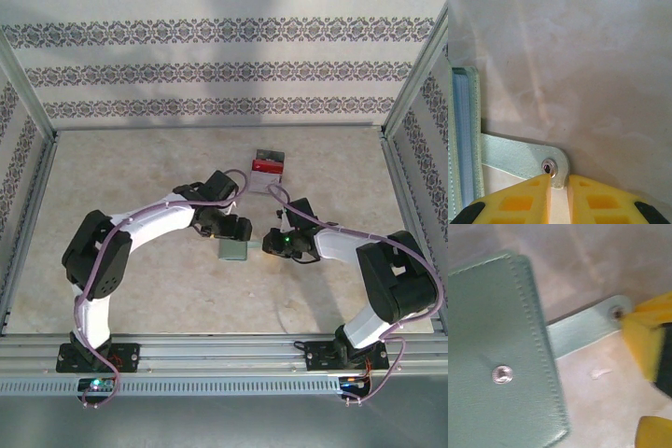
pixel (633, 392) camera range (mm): 202
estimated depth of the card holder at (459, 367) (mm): 117
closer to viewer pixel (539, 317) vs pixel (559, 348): pixel (539, 317)
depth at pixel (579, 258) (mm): 161
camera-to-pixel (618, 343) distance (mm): 187
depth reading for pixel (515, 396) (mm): 134
